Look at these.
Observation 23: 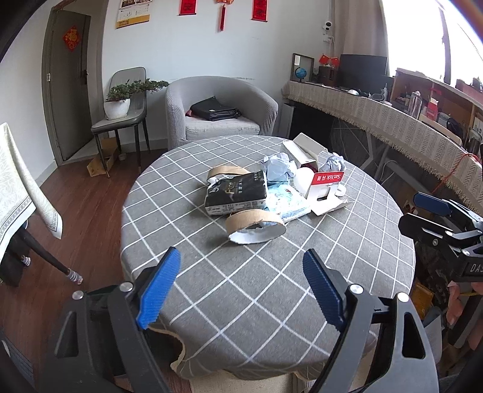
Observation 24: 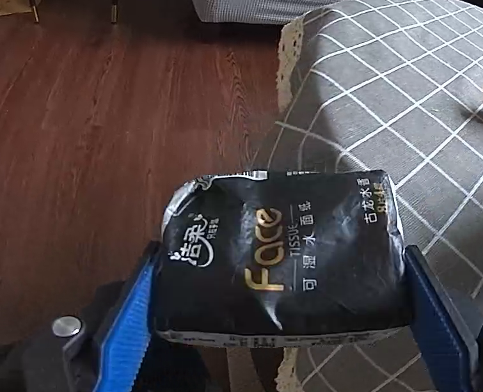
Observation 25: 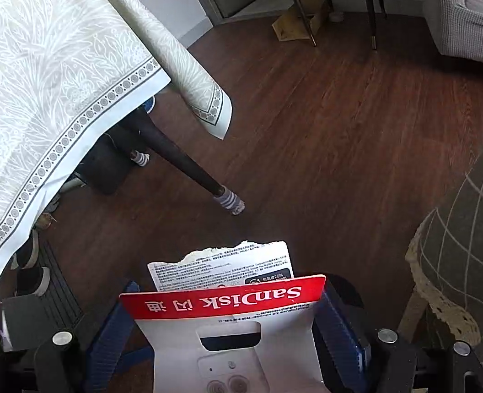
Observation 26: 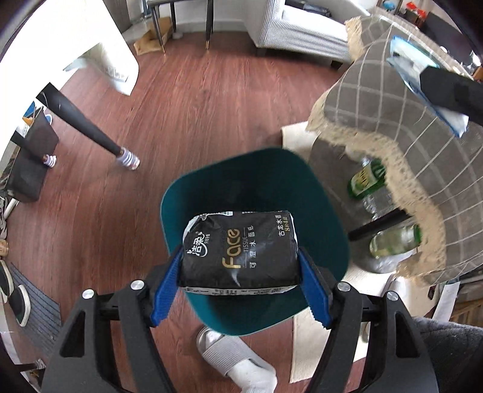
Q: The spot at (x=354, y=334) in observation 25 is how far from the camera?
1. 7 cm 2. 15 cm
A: 1.
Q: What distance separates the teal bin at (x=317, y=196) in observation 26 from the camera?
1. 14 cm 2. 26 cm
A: 2.
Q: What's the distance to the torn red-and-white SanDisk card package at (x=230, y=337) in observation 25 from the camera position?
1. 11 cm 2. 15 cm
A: 1.
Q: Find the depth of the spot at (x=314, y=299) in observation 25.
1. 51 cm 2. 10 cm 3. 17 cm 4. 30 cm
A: 2.
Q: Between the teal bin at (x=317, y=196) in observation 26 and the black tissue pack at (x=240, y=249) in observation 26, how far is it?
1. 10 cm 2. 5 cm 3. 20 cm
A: 3.
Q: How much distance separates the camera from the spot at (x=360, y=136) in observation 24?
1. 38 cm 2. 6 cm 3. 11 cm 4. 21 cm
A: 4.
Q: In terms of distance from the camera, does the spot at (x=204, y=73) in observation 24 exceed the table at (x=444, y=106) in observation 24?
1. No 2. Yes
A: 2.
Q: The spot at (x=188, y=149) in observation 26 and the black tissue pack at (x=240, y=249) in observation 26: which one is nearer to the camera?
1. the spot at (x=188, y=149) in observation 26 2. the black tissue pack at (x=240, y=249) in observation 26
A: 2.
